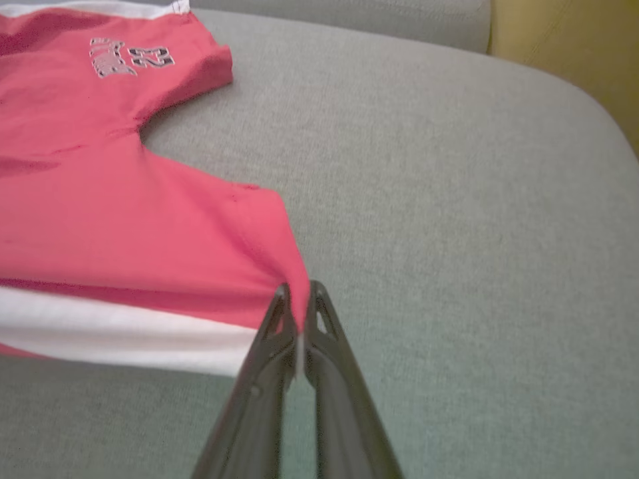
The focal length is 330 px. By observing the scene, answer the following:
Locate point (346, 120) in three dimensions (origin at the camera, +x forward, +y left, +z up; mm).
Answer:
(305, -23, 106)

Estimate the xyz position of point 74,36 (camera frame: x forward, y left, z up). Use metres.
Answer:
(0.273, 0.210, 0.174)

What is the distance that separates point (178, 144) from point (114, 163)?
0.058 metres

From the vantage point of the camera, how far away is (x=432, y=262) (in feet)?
0.784

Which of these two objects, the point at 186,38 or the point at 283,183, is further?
the point at 186,38

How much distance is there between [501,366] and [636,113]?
0.471 m

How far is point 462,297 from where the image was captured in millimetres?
229

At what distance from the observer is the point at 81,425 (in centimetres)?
15.8

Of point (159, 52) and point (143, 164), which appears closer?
point (143, 164)

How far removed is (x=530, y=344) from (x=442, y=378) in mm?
70

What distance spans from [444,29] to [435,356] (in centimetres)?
50.0

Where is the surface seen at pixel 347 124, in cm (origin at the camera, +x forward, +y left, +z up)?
(30.1, -2.4, 10.1)

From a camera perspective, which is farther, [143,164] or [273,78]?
[273,78]

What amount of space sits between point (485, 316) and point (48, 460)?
272 millimetres

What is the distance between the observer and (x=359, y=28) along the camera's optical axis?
49.1 cm

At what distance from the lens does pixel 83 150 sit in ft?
0.700

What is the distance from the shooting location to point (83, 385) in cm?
16.6

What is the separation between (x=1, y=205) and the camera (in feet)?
0.585

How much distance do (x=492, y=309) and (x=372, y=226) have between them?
99 mm

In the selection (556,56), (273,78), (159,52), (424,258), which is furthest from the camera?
(556,56)

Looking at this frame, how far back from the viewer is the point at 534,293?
241 mm

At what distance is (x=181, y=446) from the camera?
16.1 centimetres

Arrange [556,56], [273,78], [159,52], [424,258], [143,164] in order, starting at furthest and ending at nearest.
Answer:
[556,56] > [273,78] > [159,52] > [424,258] > [143,164]
